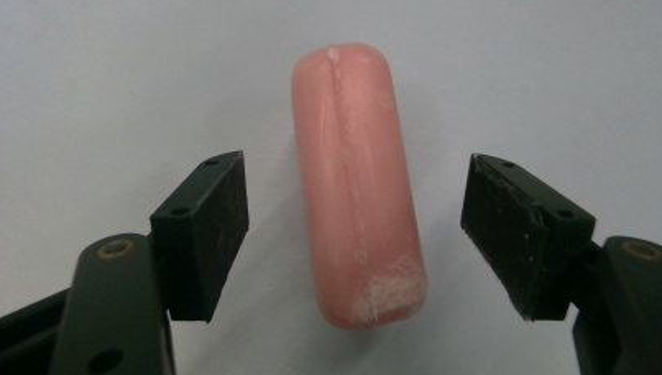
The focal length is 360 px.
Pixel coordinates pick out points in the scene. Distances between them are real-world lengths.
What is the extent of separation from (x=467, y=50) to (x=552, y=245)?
11.5 cm

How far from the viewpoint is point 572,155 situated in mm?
153

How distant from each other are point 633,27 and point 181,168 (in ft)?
0.702

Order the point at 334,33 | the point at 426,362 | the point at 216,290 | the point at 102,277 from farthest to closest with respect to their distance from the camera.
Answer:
the point at 334,33, the point at 426,362, the point at 216,290, the point at 102,277

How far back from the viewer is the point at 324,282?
93 mm

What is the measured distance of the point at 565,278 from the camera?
7.4 centimetres

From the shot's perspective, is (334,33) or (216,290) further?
(334,33)

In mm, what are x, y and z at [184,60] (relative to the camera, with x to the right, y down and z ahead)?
(-64, -55, 155)

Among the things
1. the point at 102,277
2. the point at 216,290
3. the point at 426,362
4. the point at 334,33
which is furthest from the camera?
the point at 334,33

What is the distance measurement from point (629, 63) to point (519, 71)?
5.3cm

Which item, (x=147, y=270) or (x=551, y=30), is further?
(x=551, y=30)

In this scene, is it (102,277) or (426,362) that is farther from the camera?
(426,362)

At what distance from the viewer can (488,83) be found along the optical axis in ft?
0.515

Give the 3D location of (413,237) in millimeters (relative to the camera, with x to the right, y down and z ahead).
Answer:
(22, 13, 94)

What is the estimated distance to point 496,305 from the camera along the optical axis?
142 millimetres

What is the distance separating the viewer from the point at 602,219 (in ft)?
0.490

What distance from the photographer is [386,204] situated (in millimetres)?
93

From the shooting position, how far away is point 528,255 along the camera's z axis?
7.8 centimetres

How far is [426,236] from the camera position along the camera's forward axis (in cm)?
14.6

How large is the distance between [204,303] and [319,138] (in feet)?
0.164

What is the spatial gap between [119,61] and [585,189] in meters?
0.208

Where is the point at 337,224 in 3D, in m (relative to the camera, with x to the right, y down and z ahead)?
(0.002, 0.010, 0.093)

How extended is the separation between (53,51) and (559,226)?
0.646 feet
